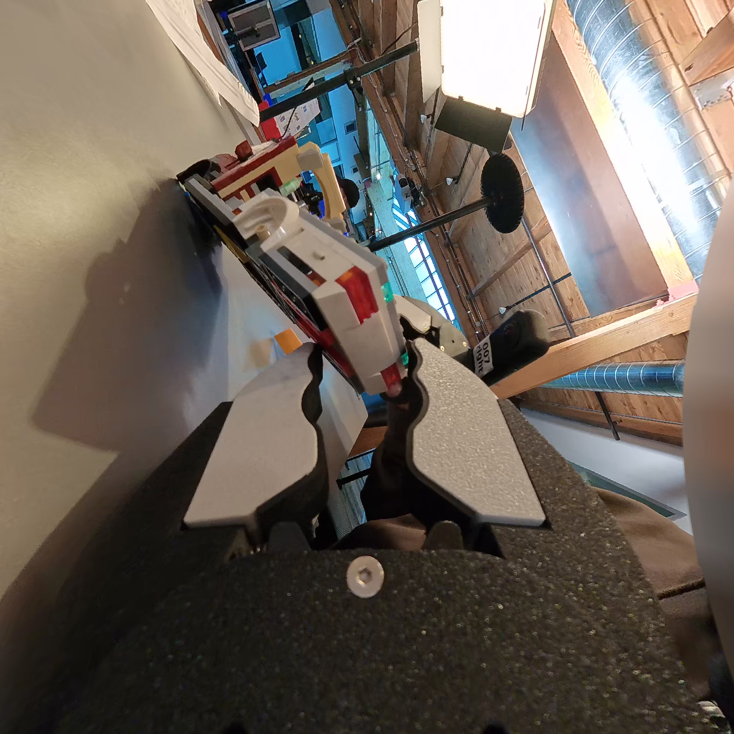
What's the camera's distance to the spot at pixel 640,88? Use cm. 154.9 cm
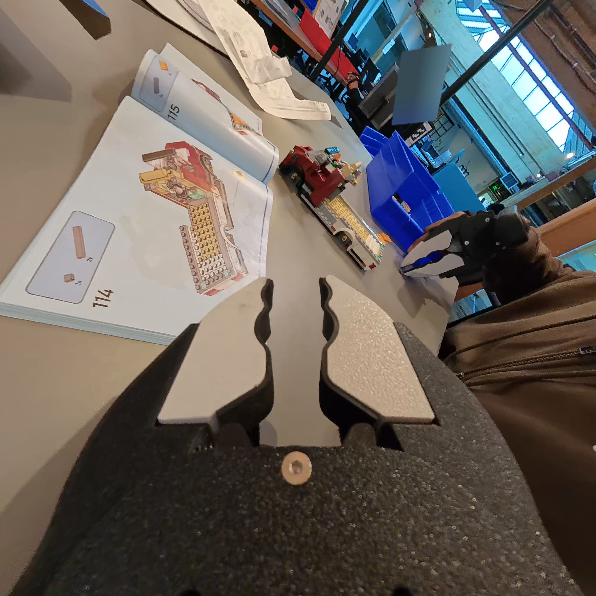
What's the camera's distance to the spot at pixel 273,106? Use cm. 41.5 cm
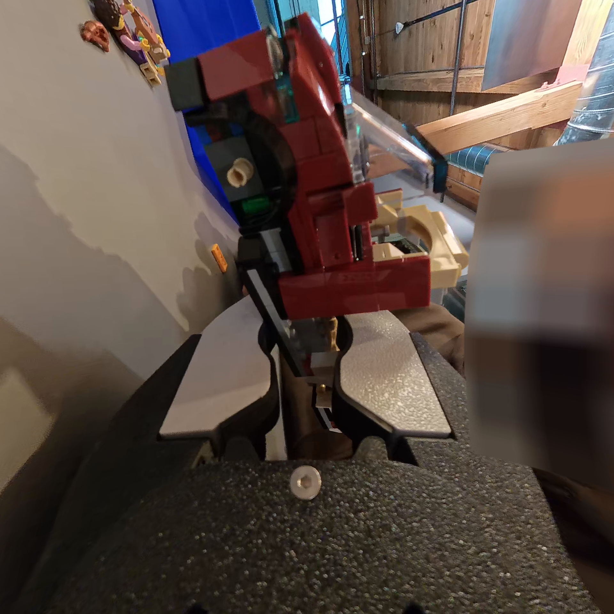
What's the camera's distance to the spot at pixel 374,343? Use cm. 8.9 cm
